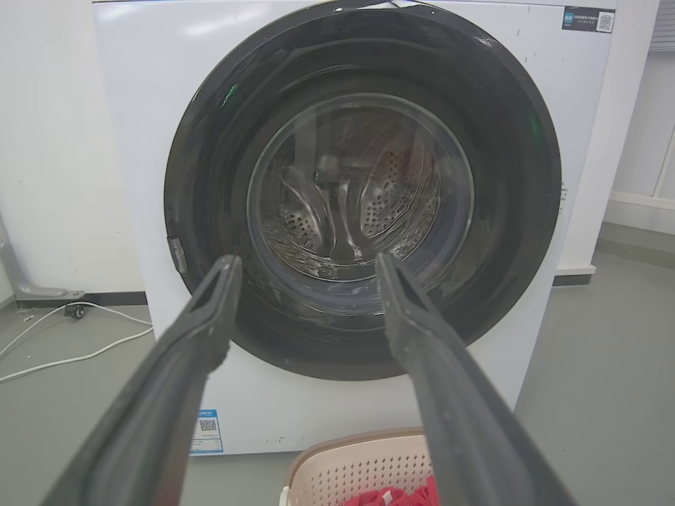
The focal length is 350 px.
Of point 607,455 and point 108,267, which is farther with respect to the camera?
point 108,267

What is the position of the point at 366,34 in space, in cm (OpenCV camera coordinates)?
(3.0, -22.9, 35.5)

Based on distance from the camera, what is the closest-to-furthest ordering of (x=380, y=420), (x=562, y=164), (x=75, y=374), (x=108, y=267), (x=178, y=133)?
(x=178, y=133) < (x=562, y=164) < (x=380, y=420) < (x=75, y=374) < (x=108, y=267)

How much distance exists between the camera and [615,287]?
1.269 metres

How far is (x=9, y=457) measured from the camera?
2.017 feet

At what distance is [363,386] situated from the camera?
583 mm

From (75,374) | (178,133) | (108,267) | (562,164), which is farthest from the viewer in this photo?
(108,267)

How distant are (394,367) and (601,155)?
1062 millimetres

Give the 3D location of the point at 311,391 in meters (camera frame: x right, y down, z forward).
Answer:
(-0.044, 0.232, 0.576)

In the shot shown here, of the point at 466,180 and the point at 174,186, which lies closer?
the point at 174,186

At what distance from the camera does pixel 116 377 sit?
819 millimetres

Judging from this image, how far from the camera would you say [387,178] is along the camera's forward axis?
49.8cm

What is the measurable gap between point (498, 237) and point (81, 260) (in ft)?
3.774

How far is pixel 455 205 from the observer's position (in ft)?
1.646

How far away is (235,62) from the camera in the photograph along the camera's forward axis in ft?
1.154

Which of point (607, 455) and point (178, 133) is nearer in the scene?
point (178, 133)

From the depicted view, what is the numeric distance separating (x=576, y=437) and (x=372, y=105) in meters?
0.770

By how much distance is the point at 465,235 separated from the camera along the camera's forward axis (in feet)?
1.632

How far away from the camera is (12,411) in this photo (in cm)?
71.1

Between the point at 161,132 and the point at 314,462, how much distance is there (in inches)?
19.69

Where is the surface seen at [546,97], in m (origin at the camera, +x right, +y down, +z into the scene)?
(0.258, -0.193, 0.429)

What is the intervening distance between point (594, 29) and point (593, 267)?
3.615ft

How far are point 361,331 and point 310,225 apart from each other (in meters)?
0.174
